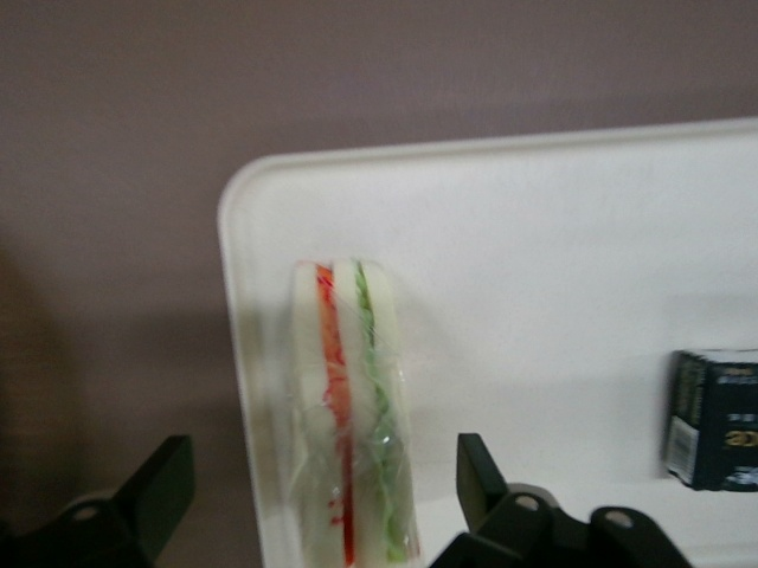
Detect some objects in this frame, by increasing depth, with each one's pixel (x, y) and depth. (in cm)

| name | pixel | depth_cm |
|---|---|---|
| wrapped sandwich | [353, 497] | 18.1 |
| black box | [712, 444] | 24.3 |
| white tray | [546, 286] | 25.3 |

